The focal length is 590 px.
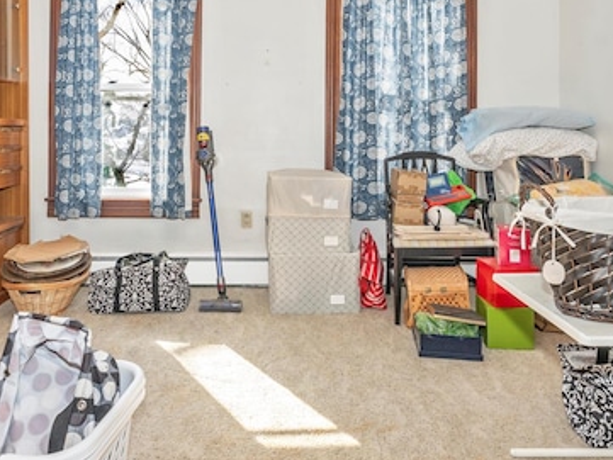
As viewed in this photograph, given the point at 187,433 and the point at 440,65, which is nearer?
the point at 187,433

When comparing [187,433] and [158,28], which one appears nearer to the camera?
[187,433]

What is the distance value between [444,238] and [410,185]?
384 millimetres

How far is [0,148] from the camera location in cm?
349

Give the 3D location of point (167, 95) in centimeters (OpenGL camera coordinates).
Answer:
(-94, 91, -387)

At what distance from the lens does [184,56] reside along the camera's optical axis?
152 inches

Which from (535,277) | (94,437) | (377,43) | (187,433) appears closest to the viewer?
(94,437)

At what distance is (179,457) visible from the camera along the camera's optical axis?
2.00 meters

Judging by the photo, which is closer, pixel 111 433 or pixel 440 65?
pixel 111 433

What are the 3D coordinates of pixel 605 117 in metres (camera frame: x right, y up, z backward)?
(1.78, 0.68, -3.61)

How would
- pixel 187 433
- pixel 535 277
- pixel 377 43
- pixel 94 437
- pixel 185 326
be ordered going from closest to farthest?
pixel 94 437 < pixel 535 277 < pixel 187 433 < pixel 185 326 < pixel 377 43

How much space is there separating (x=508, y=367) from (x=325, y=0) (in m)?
2.58

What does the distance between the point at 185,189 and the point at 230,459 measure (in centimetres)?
236

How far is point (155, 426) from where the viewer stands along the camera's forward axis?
2192 millimetres

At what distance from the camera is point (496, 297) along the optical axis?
9.99 ft

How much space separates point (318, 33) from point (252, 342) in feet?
7.04

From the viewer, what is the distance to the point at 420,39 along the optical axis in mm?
3970

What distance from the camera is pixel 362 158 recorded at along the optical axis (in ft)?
13.1

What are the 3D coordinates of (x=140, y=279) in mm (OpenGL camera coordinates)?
(-1000, -287, -3538)

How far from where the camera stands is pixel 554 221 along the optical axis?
4.61ft

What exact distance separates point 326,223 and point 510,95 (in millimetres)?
1692

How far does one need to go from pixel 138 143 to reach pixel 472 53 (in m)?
2.43

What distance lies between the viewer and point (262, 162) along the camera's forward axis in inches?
161
